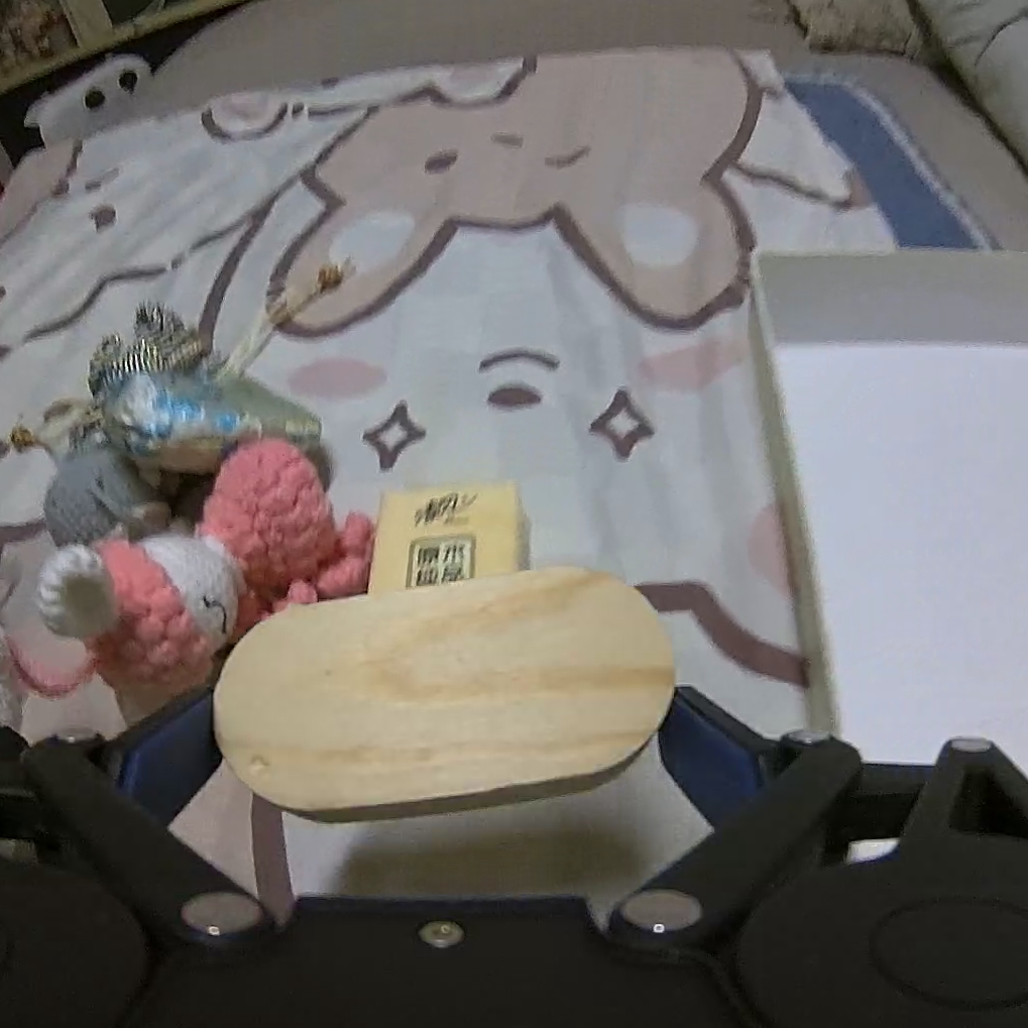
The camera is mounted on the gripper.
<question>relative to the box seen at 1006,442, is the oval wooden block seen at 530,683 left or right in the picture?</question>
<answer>Left</answer>
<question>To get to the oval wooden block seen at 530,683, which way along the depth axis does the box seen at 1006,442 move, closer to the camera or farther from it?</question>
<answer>Closer</answer>
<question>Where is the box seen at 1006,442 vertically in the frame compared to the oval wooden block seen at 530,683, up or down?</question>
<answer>Up</answer>
